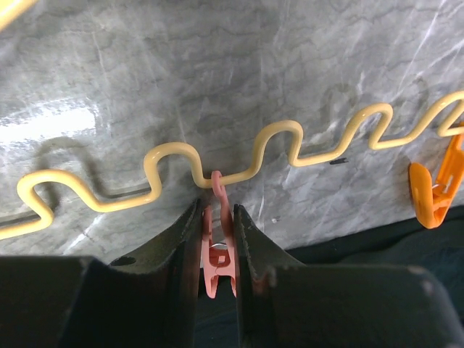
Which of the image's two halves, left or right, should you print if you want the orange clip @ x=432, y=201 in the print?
Right
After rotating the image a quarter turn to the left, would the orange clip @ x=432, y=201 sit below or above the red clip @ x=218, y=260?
Above
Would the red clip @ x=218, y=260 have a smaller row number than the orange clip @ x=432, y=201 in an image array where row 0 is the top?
No
